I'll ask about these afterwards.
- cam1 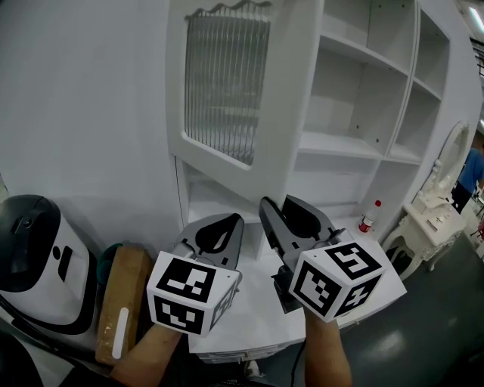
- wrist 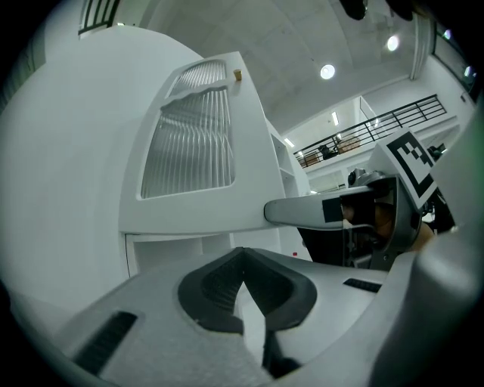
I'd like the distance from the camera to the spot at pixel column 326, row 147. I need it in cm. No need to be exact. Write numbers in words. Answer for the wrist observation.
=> Three hundred seventy-three centimetres
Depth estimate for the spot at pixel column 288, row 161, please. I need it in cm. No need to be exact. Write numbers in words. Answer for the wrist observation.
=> Ninety-four centimetres
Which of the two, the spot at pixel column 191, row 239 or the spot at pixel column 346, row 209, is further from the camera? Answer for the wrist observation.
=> The spot at pixel column 191, row 239
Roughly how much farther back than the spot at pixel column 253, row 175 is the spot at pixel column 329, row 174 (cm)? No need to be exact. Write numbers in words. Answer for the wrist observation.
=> Three hundred twenty-eight centimetres
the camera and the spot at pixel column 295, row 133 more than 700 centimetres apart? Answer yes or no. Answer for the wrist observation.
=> No
